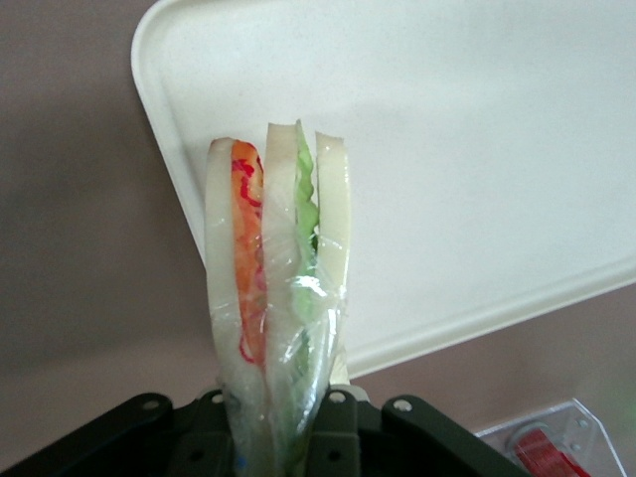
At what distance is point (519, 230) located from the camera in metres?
0.301

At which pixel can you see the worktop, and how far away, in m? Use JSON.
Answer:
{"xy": [79, 249], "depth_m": 0.225}

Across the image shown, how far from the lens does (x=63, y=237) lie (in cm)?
21.9

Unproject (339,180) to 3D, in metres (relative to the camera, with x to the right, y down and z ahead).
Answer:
(0.007, -0.023, 0.139)

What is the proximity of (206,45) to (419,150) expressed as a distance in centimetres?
14.1

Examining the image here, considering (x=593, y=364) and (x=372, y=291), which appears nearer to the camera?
(x=372, y=291)

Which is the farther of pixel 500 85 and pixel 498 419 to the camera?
pixel 498 419

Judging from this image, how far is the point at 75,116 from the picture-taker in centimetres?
19.6

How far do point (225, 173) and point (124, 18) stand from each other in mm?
117

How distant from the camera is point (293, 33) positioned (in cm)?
20.4

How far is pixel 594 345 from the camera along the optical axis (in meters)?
0.387

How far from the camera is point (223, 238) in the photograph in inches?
4.72

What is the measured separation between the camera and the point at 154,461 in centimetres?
10.4

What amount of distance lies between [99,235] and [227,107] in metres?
0.105

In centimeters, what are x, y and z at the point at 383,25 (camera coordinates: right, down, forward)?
(3.5, -12.1, 21.3)

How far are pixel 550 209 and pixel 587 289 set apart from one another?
0.104 meters

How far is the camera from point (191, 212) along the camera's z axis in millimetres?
228

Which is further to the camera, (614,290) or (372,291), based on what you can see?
(614,290)
